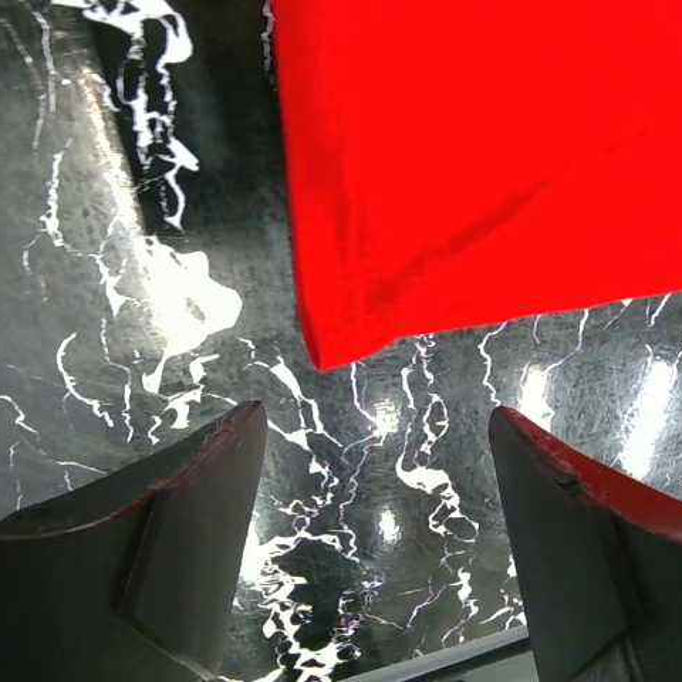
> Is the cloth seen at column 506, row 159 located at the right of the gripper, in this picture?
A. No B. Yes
B
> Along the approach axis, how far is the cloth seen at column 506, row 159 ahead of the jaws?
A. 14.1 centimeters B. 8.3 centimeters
B
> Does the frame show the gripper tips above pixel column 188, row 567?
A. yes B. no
A
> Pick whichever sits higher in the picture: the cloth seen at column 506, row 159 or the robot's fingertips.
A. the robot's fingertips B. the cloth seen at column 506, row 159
B
